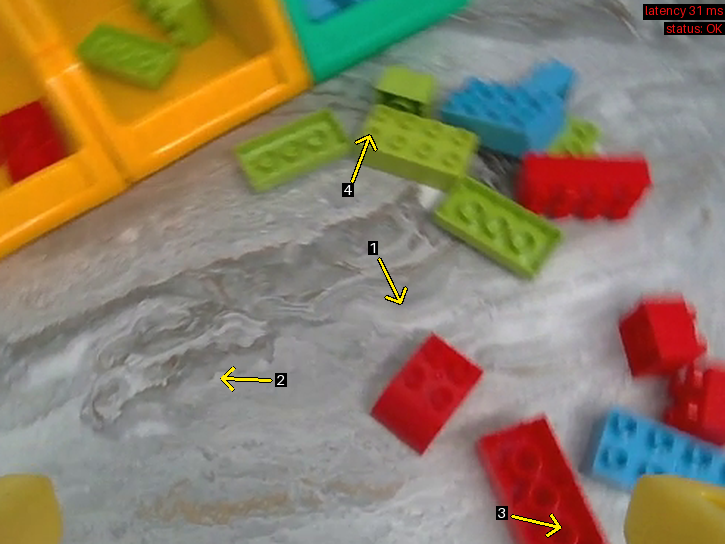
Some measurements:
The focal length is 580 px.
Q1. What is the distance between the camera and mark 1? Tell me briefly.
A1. 310 mm from the camera.

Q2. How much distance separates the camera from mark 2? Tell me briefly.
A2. Roughly 291 mm.

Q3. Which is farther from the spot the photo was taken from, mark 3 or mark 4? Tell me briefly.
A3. Mark 4 is farther.

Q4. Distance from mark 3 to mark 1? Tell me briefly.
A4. 130 mm

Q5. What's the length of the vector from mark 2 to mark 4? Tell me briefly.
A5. They're about 158 mm apart.

